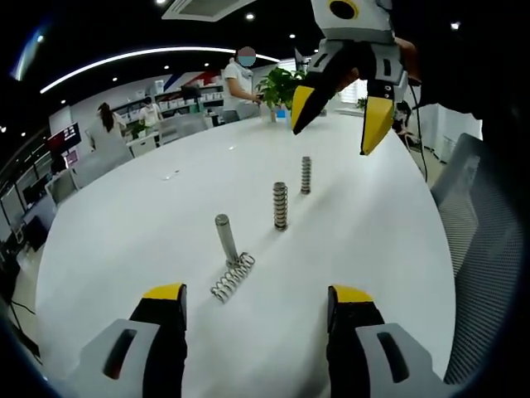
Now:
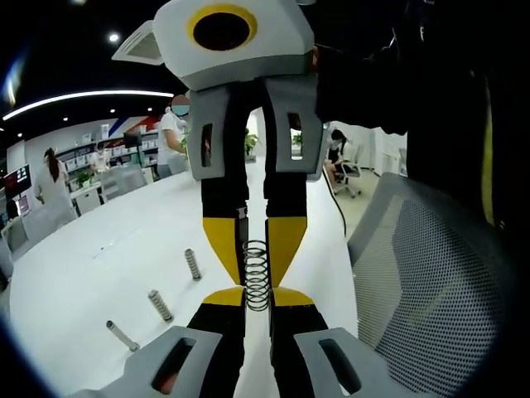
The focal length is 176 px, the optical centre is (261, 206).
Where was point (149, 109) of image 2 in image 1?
[206, 64]
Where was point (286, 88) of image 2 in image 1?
moved
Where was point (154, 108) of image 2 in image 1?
[211, 63]
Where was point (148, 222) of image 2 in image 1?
[230, 151]
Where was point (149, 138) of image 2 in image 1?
[207, 92]
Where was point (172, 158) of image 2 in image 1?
[239, 105]
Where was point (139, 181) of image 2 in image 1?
[200, 128]
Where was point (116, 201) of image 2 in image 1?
[183, 139]
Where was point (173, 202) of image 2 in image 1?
[253, 137]
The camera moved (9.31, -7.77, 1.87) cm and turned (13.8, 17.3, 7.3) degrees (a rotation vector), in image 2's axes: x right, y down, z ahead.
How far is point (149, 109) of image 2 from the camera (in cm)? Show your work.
Same point in image 1: (206, 64)
Lens distortion: too large to triangulate
Depth by eye ≈ 448.1 cm
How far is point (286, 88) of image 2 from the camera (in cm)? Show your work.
Same point in image 1: it moved, so can't triangulate
Depth by eye ≈ 8.1 cm
